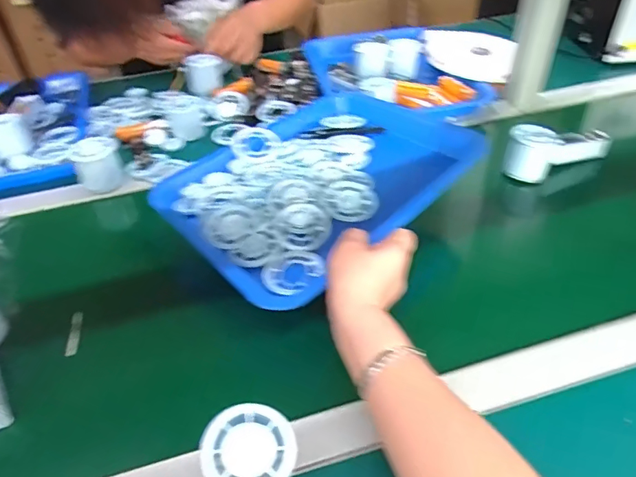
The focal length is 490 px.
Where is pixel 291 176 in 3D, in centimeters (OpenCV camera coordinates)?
(-3.2, -7.5, 59.4)

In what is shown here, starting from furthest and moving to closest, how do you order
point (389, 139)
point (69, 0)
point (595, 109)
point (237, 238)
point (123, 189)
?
point (595, 109) → point (69, 0) → point (123, 189) → point (389, 139) → point (237, 238)

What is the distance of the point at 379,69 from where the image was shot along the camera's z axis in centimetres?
85.0

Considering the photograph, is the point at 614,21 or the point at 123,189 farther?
the point at 614,21

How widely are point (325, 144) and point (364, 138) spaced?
5.2 centimetres

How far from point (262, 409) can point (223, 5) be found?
33.80 inches

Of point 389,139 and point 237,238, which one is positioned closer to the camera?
point 237,238

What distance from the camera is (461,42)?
34.54 inches

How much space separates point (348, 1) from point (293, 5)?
5.468 feet

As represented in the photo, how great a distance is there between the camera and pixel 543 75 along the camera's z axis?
74.9 centimetres

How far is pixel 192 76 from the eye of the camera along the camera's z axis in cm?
83.2

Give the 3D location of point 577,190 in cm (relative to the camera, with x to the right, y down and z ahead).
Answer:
(36.9, -6.9, 69.4)

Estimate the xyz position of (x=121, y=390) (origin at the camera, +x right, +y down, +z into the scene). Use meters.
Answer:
(-0.223, 0.172, 0.556)

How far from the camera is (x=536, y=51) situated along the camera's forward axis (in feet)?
2.384

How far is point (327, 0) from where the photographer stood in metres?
2.487

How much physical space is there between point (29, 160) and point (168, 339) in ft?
1.257

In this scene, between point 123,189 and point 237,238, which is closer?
point 237,238

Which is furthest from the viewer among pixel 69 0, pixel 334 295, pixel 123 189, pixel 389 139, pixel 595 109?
pixel 595 109

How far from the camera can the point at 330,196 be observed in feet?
1.821

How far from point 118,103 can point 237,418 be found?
0.705m

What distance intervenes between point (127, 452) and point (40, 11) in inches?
26.77

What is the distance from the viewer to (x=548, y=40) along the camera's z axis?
0.714 meters

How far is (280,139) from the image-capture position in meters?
0.645
